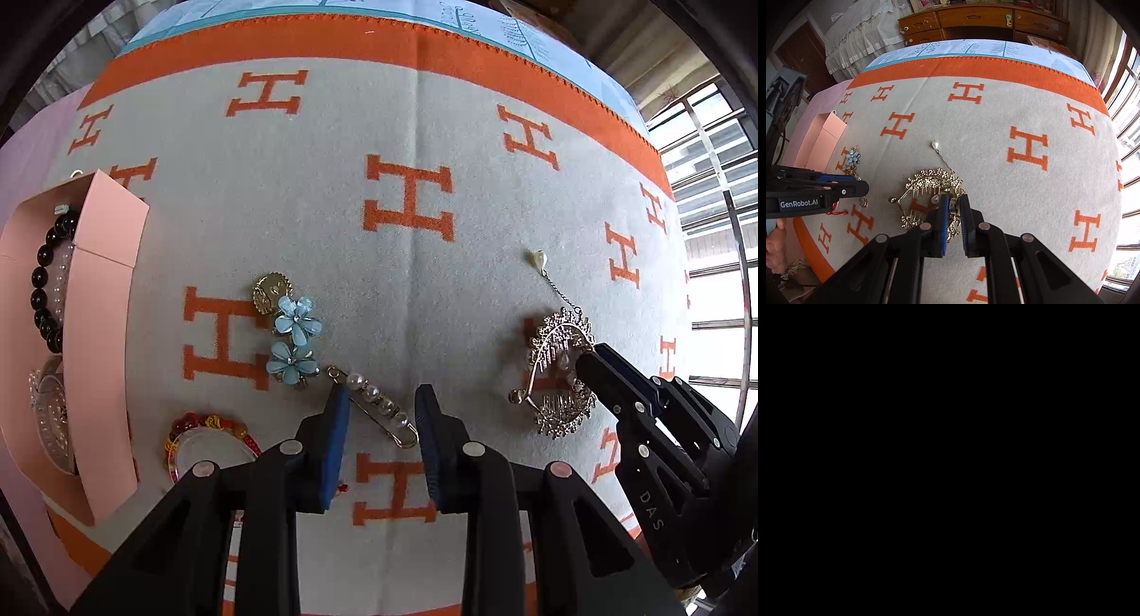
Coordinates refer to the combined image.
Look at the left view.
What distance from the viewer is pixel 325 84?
13.2 centimetres

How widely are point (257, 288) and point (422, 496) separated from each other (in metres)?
0.132

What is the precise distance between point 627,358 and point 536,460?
10.6cm

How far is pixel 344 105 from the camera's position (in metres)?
0.133

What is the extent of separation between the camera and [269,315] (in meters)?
0.122

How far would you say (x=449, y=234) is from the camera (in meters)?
0.138

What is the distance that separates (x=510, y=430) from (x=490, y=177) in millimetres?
141

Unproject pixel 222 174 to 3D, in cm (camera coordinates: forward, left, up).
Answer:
(12.3, 8.1, 7.7)

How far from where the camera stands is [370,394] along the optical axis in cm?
12.7

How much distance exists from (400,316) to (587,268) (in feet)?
0.432

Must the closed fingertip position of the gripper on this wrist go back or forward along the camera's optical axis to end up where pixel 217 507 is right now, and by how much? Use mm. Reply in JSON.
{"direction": "back", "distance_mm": 80}

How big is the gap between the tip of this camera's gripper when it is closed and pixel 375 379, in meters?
0.008

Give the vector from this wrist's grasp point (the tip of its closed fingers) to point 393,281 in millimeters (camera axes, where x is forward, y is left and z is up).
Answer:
(3, -8, 53)

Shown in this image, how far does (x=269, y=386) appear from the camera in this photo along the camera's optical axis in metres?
0.124

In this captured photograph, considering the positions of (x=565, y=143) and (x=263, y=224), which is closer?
(x=263, y=224)

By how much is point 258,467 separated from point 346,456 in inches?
2.89

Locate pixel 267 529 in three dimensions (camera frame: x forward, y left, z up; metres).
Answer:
(0.043, 0.021, -0.040)

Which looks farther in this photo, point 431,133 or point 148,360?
point 431,133

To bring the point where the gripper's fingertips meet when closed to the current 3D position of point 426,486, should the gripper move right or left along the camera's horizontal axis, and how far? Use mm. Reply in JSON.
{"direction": "right", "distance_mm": 25}

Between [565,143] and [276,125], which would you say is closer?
[276,125]

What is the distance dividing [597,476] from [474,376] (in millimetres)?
150

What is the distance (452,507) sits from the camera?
62mm

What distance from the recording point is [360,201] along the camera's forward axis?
133 mm

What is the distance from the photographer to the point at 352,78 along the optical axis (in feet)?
0.442

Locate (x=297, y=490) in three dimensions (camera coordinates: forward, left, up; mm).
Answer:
(62, 20, -42)
